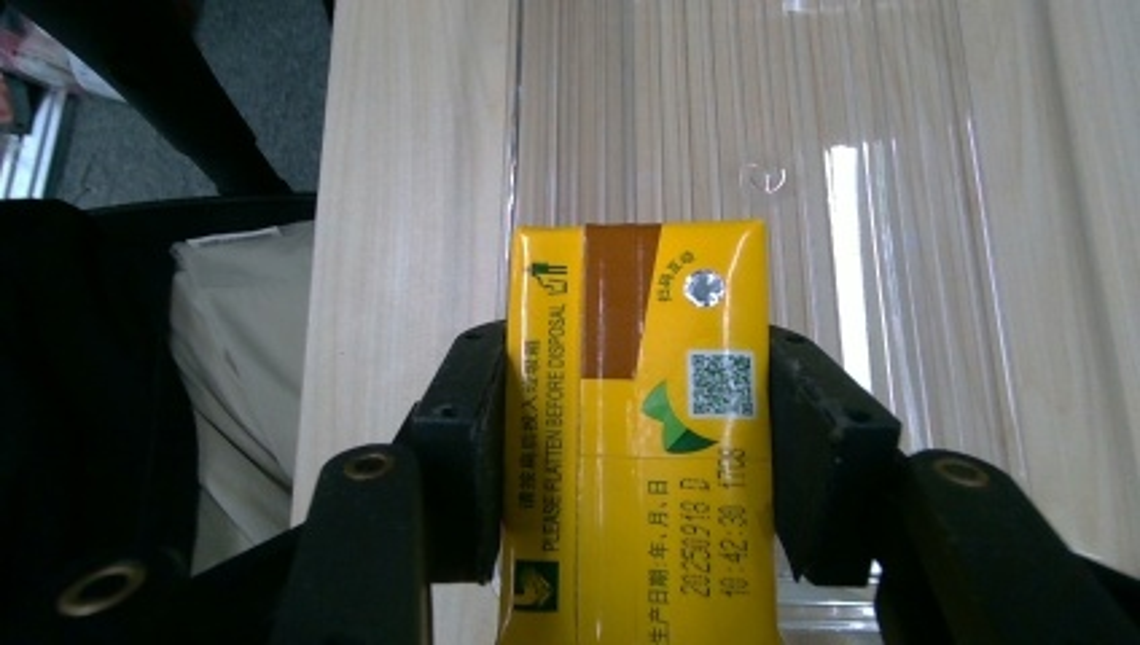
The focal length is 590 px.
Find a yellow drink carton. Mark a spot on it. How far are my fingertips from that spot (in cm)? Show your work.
Where the fingertips would meet: pixel (615, 356), depth ≈ 11.2 cm
Yellow drink carton: pixel (638, 533), depth ≈ 6.9 cm
Forward = object depth − fingertip depth = 6.9 − 11.2 = -4.3 cm
Right of the fingertips ≈ -0.1 cm
Down from the fingertips ≈ 1.9 cm
Distance = √(forward² + right² + down²) = √((-4.3)² + (-0.1)² + 1.9²) = 4.7 cm
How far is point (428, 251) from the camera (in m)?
0.215
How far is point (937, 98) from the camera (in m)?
0.214
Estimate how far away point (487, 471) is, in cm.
7.0
